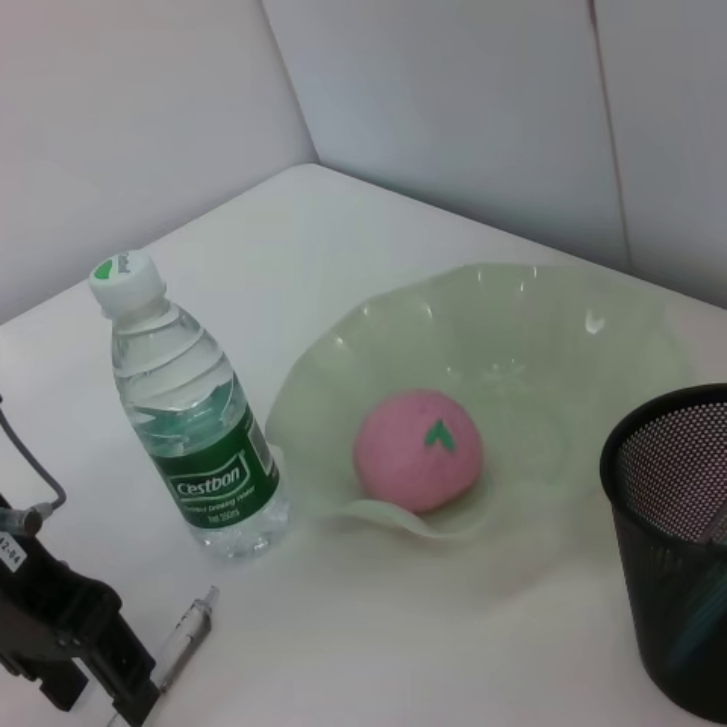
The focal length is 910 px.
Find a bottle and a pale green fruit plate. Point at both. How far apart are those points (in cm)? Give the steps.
Bottle: at (180, 394), depth ≈ 44.8 cm
Pale green fruit plate: at (547, 352), depth ≈ 53.6 cm
Gap across the image ≈ 20.3 cm
Depth gap = 53.6 − 44.8 = 8.8 cm
Straight-line distance = √(gap across the image² + depth gap²) = √(20.3² + 8.8²) = 22.1 cm
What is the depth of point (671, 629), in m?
0.33
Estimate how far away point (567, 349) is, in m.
0.53
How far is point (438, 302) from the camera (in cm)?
56.2
